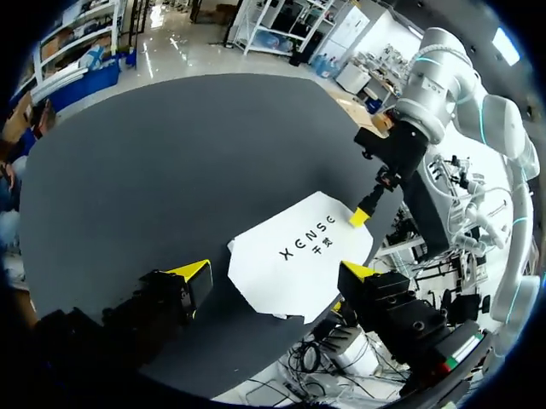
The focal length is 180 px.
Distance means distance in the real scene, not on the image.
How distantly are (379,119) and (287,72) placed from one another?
2.000m

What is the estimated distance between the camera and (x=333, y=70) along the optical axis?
2975 millimetres

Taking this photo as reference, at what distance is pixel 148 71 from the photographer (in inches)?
52.27

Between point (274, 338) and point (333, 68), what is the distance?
4222 mm

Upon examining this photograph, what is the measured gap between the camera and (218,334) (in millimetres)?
202

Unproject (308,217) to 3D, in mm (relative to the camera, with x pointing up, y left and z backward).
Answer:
(-30, -58, -304)

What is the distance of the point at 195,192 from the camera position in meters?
0.283

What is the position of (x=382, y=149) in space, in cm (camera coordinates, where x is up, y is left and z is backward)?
(8.7, -18.5, -26.1)

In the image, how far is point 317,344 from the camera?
821mm

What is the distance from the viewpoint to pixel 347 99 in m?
1.362

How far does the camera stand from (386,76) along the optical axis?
3.115 m

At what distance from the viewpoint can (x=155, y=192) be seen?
0.252 meters

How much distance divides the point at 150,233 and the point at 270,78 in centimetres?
62.5

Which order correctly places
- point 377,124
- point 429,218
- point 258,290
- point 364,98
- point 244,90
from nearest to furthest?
1. point 258,290
2. point 244,90
3. point 429,218
4. point 377,124
5. point 364,98

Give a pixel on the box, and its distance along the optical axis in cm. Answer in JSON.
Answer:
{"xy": [299, 256], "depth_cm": 25.8}

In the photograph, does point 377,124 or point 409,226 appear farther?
point 377,124

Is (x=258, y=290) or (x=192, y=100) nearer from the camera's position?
(x=258, y=290)

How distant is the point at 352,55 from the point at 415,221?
432.5 centimetres
